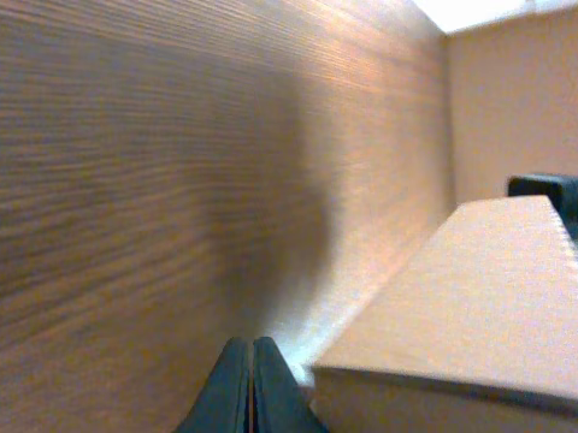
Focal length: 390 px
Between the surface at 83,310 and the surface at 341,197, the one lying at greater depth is the surface at 341,197.
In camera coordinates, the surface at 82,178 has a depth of 13.4 centimetres.
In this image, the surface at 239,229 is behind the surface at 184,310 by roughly 3.6 centimetres.
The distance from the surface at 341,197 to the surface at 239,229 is 14.1 centimetres.
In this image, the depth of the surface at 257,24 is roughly 23.1 centimetres.
